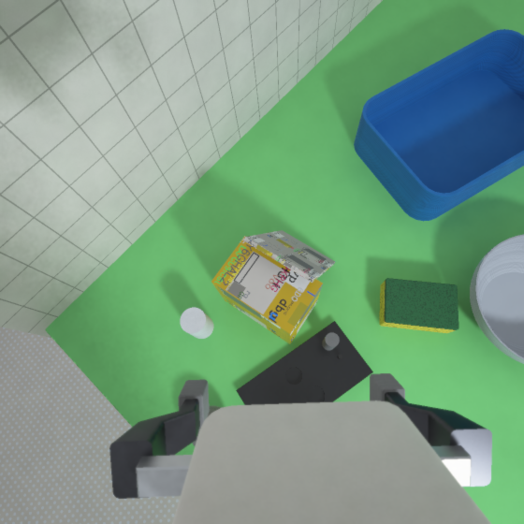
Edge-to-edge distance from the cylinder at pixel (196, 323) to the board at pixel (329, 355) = 8.6 centimetres
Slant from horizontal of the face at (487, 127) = 0 degrees
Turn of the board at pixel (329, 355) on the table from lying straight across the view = 34 degrees
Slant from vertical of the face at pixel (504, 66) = 0 degrees
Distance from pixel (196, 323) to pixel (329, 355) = 19.0 centimetres
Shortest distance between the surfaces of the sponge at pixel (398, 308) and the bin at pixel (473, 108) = 11.0 centimetres
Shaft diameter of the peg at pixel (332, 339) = 1.8 centimetres
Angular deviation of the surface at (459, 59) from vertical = 0 degrees
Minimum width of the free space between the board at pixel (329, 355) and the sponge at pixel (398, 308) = 5.0 centimetres
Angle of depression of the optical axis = 71 degrees
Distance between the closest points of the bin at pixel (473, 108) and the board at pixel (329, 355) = 20.9 centimetres
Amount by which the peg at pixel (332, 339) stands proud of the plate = 4.6 centimetres
